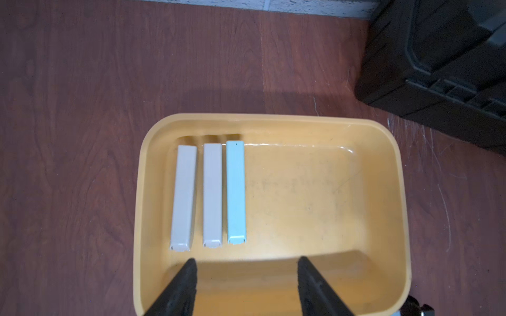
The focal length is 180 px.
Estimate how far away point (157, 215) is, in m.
0.242
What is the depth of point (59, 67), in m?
0.289
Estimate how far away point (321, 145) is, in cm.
31.3
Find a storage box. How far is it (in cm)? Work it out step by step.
Pixel: (394, 191)
Edges: (135, 214), (407, 214)
Apparent size = 407 - 135 = 272 px
Real size ≈ 35.7 cm
Distance = focal length · real size / apparent size = 180 · 35.7 / 272 = 23.6 cm
